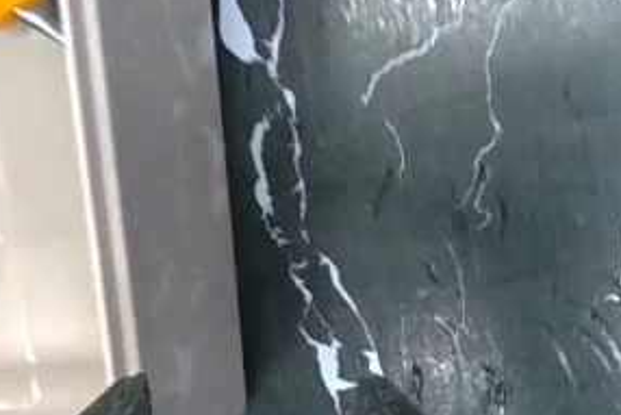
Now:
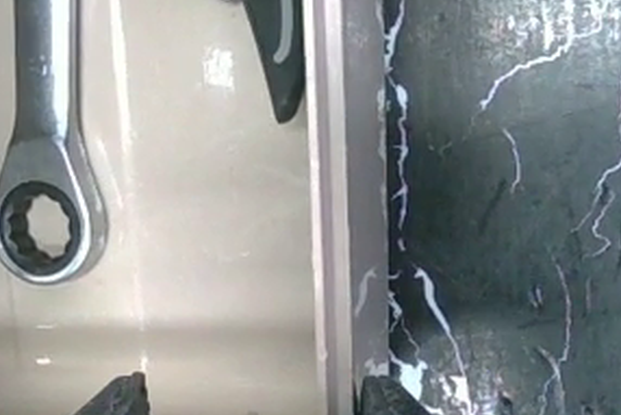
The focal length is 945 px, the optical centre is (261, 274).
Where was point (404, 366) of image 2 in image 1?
[321, 346]
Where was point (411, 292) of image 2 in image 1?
[319, 278]
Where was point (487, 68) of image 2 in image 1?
[364, 66]
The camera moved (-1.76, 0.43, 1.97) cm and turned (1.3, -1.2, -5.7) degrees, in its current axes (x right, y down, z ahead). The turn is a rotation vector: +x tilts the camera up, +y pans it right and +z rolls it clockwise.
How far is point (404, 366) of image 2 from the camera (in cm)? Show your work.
Same point in image 1: (321, 346)
Lens distortion: small
With the camera's turn undone = (321, 346) rotated by (-1.3, 1.2, 5.7) degrees = (332, 374)
Disparity in x = 332 - 404 = -72 px
Pixels from centre = 332 - 261 = 71 px
Depth = (focal length * move right - pixels from centre * move ahead) / disparity = (945 * (-1.76) - 71 * 1.97) / (-72) = (-1663.2 - 139.87) / (-72) = -1803.07 / (-72) = 25.0 cm
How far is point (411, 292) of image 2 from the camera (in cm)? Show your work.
Same point in image 1: (319, 278)
Lens distortion: small
With the camera's turn undone = (319, 278) rotated by (-1.3, 1.2, 5.7) degrees = (337, 306)
Disparity in x = 337 - 411 = -74 px
Pixels from centre = 337 - 261 = 76 px
Depth = (focal length * move right - pixels from centre * move ahead) / disparity = (945 * (-1.76) - 76 * 1.97) / (-74) = (-1663.2 - 149.72) / (-74) = -1812.92 / (-74) = 24.5 cm
